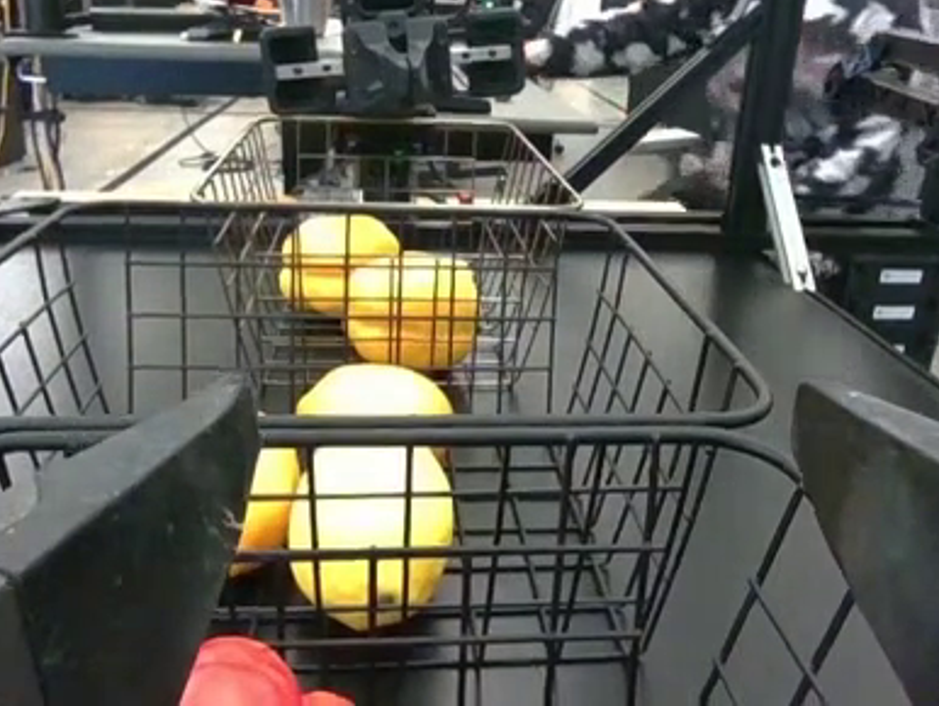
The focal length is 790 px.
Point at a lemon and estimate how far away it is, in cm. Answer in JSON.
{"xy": [358, 475], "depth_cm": 30.8}
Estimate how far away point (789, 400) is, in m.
0.50
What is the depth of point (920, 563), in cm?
8.2
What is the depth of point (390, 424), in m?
0.21
